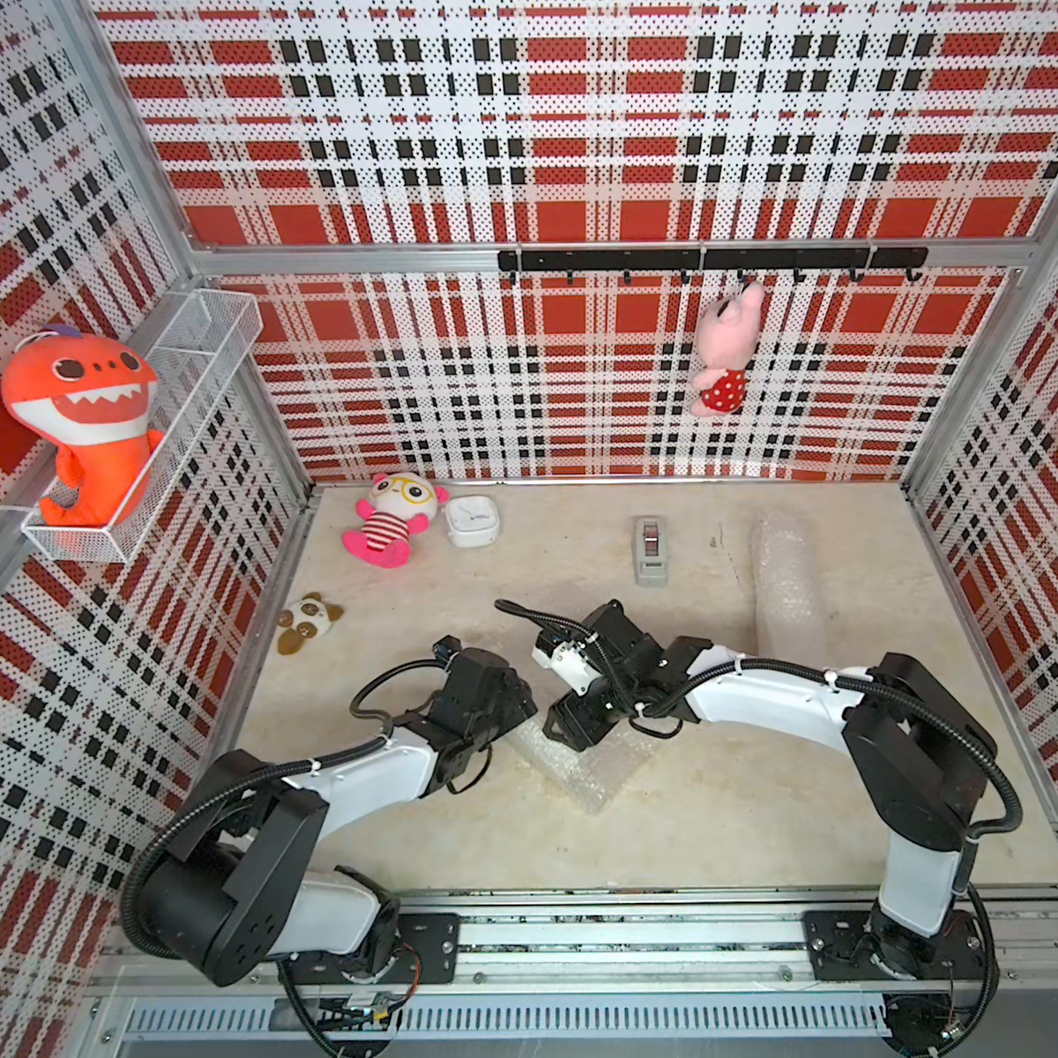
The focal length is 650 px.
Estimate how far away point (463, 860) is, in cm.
81.7
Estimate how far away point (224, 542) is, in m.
1.027
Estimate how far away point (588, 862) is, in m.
0.815
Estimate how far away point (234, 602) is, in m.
1.057
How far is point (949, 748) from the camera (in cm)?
50.3
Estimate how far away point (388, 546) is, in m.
1.075
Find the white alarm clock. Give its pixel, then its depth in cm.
(473, 520), 114.2 cm
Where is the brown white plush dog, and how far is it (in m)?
(309, 616), 1.014 m
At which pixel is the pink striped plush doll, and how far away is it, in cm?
(399, 506), 111.8 cm
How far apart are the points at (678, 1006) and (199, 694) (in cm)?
77.3
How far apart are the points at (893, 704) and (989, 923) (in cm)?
38.3
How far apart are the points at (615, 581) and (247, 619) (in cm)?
63.6
